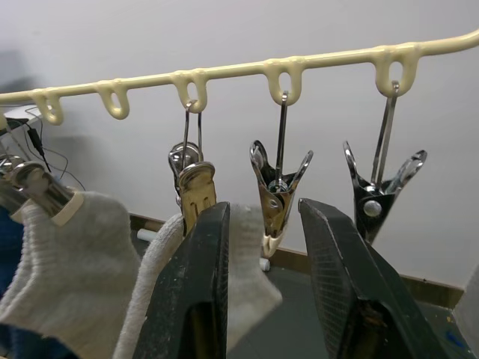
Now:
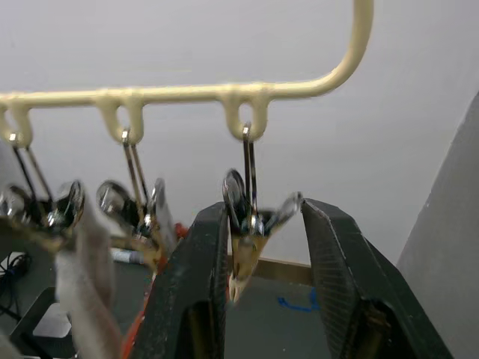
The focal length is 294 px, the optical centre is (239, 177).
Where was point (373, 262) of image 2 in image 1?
on the gripper
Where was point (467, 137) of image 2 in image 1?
out of view
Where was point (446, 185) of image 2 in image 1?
out of view
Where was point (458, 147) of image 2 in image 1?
out of view
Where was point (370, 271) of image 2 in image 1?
on the gripper
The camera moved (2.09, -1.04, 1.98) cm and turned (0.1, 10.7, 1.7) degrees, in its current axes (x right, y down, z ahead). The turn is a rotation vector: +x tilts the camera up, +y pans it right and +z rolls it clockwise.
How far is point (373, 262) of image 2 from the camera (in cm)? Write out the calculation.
Match in image 1: it moves with the camera, so can't triangulate
Depth by eye ≈ 6.7 cm
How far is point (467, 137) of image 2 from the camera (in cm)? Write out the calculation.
Match in image 1: out of view, so can't triangulate
Depth by eye ≈ 66.6 cm
